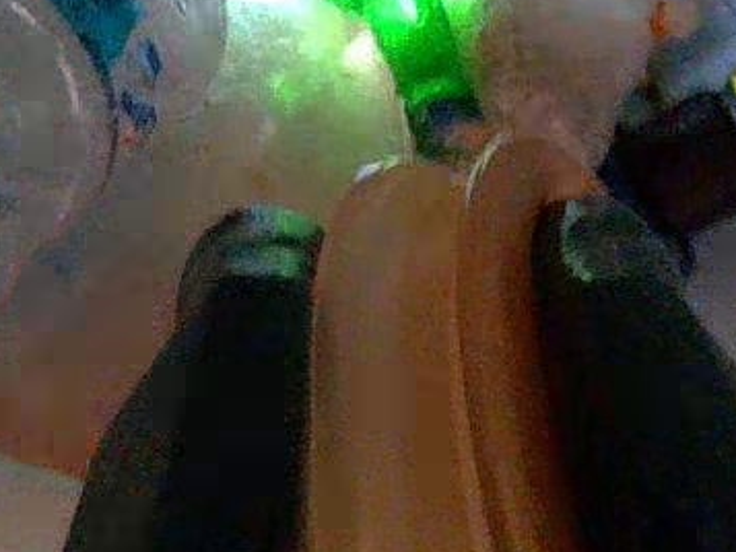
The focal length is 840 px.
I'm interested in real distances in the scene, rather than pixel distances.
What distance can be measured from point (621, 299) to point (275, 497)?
3.3 centimetres

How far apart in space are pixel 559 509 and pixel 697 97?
398mm

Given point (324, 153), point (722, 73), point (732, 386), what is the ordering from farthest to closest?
point (722, 73)
point (324, 153)
point (732, 386)

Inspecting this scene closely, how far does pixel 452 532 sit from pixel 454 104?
262 mm

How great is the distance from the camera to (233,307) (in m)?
0.072

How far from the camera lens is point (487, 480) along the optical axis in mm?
66

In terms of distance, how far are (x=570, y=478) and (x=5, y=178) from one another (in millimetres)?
86

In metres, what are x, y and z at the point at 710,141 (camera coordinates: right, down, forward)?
(0.169, -0.067, 0.412)

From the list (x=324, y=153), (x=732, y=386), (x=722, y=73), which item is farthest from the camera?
(x=722, y=73)

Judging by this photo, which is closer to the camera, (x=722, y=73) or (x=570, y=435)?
(x=570, y=435)

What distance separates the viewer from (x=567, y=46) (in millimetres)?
342

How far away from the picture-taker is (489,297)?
3.01 inches

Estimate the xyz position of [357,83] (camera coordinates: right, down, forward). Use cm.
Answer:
(-0.5, -8.2, 35.1)

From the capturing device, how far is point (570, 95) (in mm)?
344

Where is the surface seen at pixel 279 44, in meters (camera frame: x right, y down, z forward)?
(-0.034, -0.089, 0.316)

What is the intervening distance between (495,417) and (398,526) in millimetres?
11

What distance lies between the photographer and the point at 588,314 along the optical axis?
71 mm

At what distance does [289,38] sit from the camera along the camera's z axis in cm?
32.4

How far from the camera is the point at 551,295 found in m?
0.077

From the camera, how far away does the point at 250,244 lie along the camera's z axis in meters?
0.081

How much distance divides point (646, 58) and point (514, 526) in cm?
35.0

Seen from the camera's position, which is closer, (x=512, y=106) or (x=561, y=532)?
(x=561, y=532)

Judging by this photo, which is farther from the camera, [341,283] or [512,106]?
[512,106]
